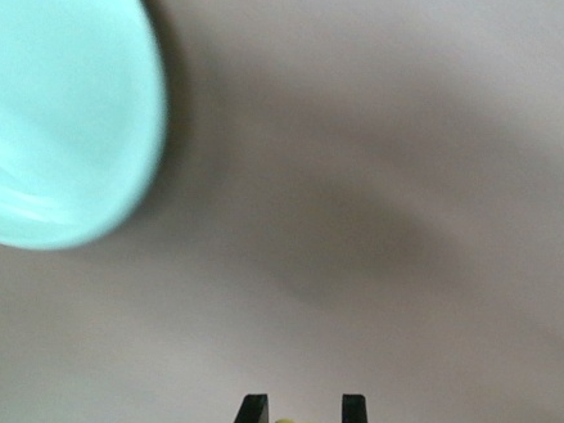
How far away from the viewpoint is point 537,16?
0.216m

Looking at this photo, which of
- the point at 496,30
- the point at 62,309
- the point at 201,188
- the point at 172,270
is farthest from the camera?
the point at 62,309

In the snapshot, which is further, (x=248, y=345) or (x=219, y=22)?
(x=248, y=345)

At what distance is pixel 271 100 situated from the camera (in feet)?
0.867

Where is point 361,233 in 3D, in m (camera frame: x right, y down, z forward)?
(0.045, 0.012, 0.278)

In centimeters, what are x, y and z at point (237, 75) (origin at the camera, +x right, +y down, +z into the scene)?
(-2.3, -7.0, 26.4)

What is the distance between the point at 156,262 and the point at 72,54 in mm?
128

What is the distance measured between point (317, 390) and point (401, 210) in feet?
0.464

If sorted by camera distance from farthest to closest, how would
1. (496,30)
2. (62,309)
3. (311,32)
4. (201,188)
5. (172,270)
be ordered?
(62,309) > (172,270) > (201,188) > (311,32) > (496,30)

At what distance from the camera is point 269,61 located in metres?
0.257

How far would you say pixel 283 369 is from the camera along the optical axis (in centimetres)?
32.9

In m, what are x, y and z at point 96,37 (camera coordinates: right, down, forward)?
(-0.095, -0.090, 0.273)

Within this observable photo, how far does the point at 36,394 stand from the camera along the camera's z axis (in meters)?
0.401

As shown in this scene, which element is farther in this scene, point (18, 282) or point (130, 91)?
point (18, 282)

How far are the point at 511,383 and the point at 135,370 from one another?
257 millimetres

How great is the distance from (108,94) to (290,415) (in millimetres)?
236

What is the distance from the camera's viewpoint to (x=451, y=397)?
0.303 metres

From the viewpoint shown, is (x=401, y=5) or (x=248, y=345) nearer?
(x=401, y=5)

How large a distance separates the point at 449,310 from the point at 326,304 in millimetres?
73

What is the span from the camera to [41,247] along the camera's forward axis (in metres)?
0.306

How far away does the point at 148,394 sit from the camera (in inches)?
14.59

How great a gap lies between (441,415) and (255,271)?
154 mm

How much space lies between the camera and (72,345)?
1.215 feet
